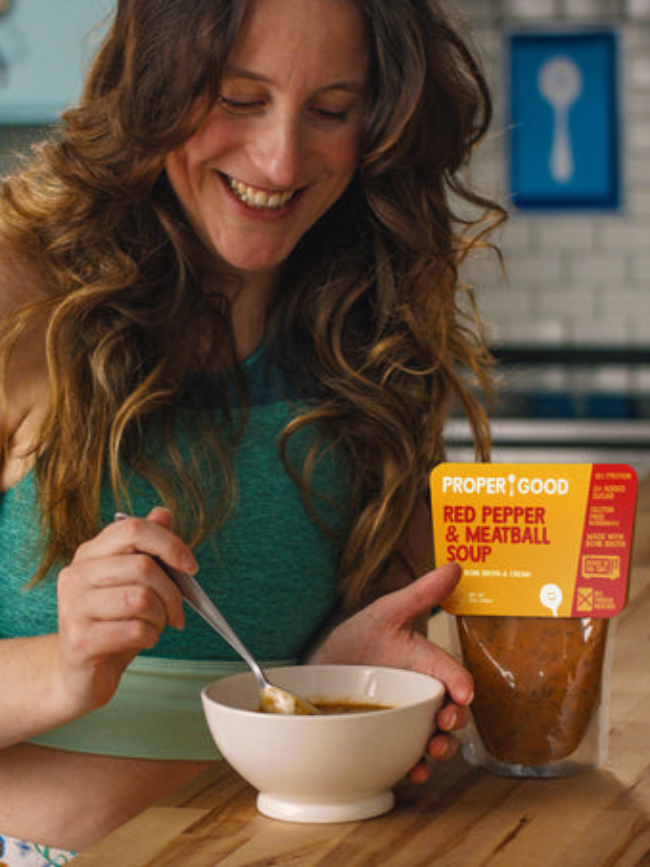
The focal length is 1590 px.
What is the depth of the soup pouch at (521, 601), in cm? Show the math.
Endpoints: (533, 463), (533, 776)
Actual size ≈ 24.0 cm
Size in pixels = 776 - 463 = 313 px
Distance = focal length × actual size / size in pixels = 1590 × 24.0 / 313 = 121.9 cm
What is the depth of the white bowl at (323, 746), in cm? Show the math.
Endpoints: (200, 698), (444, 698)
Actual size ≈ 17.1 cm
Size in pixels = 444 - 200 = 244 px
Distance = focal length × actual size / size in pixels = 1590 × 17.1 / 244 = 111.4 cm
